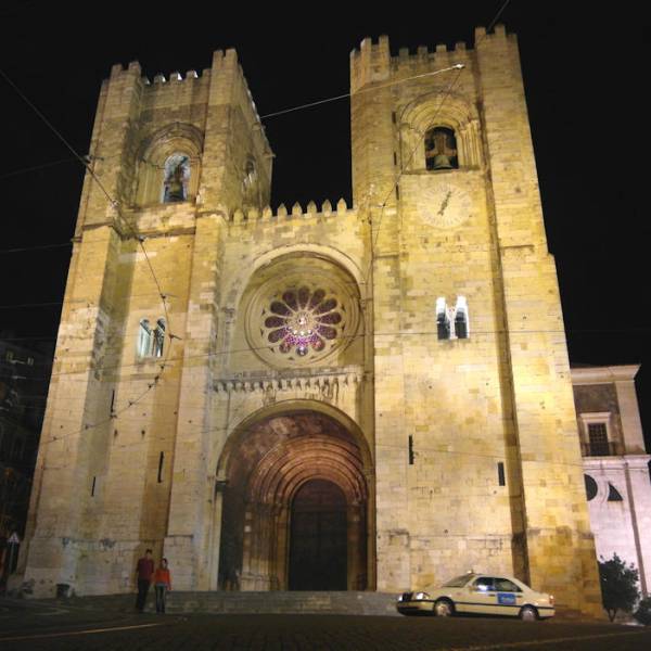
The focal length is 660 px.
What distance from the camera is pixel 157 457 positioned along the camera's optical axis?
1577 cm

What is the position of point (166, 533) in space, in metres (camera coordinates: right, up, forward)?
(-3.57, -4.67, 14.73)

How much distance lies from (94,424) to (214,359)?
11.1 ft

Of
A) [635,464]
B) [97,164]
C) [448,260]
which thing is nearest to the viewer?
[448,260]

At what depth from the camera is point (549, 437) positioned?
14.0 meters

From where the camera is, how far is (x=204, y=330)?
1656cm

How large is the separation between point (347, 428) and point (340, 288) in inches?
167

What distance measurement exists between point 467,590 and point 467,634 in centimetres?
464

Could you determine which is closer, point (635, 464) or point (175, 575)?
point (175, 575)

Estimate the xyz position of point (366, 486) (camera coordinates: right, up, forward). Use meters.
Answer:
(1.05, -4.15, 16.89)

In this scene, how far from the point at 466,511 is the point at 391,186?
27.7ft

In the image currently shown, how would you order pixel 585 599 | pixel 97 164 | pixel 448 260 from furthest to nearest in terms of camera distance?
pixel 97 164 > pixel 448 260 > pixel 585 599

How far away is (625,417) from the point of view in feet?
84.3

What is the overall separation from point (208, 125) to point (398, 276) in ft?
25.6

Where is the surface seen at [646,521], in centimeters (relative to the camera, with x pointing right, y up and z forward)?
(1154, -705, 2359)

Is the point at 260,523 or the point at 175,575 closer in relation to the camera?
the point at 175,575

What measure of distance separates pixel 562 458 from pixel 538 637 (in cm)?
854

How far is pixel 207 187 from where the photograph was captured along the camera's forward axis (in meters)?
18.5

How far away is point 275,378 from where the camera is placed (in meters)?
16.0

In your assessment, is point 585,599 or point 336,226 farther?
point 336,226

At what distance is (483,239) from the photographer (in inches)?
651

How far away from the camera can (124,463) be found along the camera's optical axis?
52.2 feet

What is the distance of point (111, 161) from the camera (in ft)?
63.0
